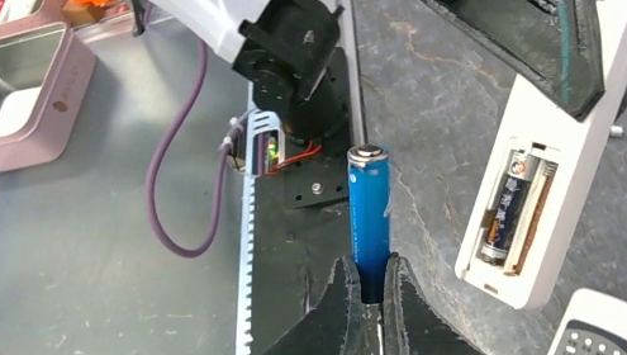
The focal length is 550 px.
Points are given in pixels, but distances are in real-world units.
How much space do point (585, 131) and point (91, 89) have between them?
69.7 cm

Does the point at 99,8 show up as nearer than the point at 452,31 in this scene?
No

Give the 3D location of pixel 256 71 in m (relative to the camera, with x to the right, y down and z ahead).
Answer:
(-0.044, -0.085, 0.456)

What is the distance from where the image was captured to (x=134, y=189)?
624mm

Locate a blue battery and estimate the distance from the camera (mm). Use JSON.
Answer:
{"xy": [369, 203], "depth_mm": 130}

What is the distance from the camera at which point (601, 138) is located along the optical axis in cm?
18.7

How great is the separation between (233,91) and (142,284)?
23.9cm

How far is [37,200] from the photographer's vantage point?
0.672 metres

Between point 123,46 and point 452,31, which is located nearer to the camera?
point 452,31

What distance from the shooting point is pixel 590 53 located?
175 mm

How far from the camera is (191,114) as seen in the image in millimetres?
658

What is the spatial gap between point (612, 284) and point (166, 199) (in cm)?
43.7

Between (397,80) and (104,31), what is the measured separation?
46.5 cm

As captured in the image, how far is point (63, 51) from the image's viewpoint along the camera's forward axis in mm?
728

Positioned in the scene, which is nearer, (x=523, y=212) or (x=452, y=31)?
(x=523, y=212)

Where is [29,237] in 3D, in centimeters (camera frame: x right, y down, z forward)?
(-31.0, 6.8, 64.2)

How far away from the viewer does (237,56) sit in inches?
18.07

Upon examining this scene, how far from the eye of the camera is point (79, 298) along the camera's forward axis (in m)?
0.566
